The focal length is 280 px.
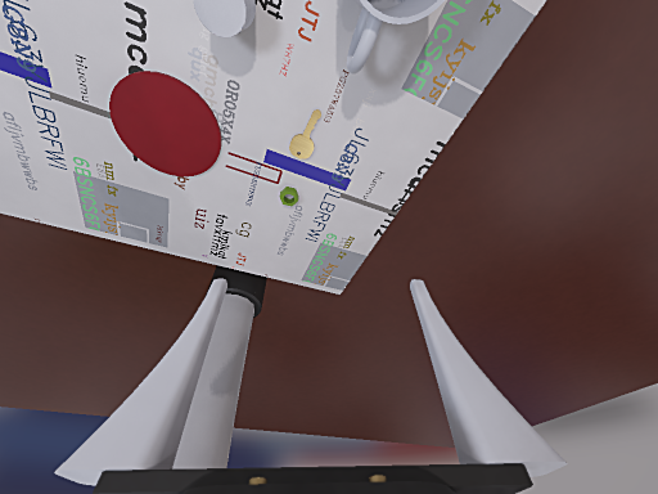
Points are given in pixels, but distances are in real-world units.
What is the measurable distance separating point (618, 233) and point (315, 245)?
1974 mm

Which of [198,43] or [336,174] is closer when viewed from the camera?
[198,43]

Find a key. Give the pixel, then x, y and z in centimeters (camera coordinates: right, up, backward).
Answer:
(305,139), at (-2.4, 10.9, -29.0)

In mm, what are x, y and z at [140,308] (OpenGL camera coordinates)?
(-1280, -415, -1938)

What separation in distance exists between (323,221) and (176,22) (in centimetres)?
23.3

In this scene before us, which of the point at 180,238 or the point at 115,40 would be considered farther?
the point at 180,238

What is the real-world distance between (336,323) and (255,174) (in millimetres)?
1914

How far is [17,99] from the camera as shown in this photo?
263mm

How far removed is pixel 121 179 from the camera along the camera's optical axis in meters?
0.321

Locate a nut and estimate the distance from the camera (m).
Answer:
[289, 201], 0.338 m

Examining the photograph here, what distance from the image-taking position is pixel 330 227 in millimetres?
374

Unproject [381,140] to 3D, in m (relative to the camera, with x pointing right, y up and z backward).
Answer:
(0.054, 0.110, -0.296)

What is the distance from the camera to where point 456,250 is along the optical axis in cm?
161.7

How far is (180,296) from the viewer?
1859 mm

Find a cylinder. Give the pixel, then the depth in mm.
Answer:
(225, 16), 195 mm

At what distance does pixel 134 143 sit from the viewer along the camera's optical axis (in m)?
0.289

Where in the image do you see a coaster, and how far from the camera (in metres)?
[165, 124], 0.277 metres

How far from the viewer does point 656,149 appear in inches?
48.25

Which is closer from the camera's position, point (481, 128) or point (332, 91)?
point (332, 91)

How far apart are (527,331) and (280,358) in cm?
201.9

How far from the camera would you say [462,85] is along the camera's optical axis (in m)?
0.262
